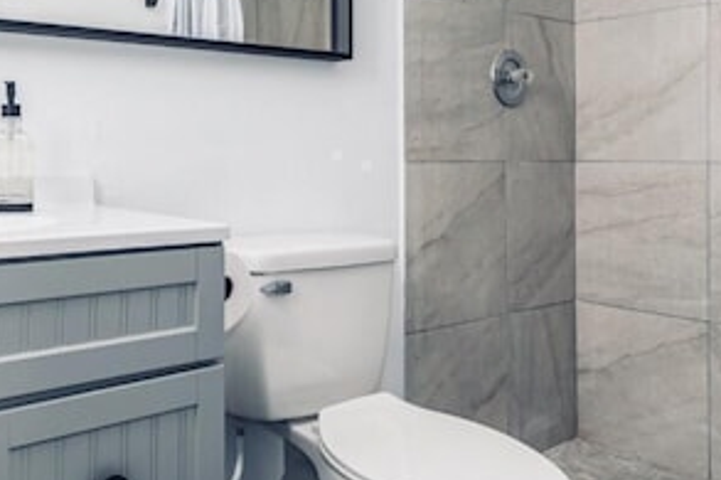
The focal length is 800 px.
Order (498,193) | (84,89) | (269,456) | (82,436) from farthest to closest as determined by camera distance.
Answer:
(498,193)
(269,456)
(84,89)
(82,436)

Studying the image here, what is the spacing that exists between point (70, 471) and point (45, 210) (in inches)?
20.6

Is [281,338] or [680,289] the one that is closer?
[281,338]

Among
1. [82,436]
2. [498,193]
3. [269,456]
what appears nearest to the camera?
[82,436]

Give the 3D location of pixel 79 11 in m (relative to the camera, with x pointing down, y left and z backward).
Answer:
(-0.43, 0.53, -1.40)

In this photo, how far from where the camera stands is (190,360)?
112 cm

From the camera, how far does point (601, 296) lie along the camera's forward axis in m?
2.60

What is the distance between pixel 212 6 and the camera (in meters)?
1.60

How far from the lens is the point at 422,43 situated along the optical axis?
2.07 metres

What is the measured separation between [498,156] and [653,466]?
0.98 m

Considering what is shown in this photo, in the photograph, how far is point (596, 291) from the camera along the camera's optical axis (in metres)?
2.60

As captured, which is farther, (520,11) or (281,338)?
(520,11)

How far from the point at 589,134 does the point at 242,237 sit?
1308 millimetres

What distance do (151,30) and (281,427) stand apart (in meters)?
0.82

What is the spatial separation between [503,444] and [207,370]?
2.03 ft

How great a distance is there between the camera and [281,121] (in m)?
1.80

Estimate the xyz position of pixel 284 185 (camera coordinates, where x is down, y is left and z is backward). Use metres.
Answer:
(-0.13, 0.18, -1.82)

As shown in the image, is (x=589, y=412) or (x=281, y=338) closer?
(x=281, y=338)

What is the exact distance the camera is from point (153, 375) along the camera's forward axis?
3.55ft

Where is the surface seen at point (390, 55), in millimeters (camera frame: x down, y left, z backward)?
(-469, -69, -2015)

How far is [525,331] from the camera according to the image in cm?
246

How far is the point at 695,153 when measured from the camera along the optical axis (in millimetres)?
2383

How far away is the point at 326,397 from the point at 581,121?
1.37m
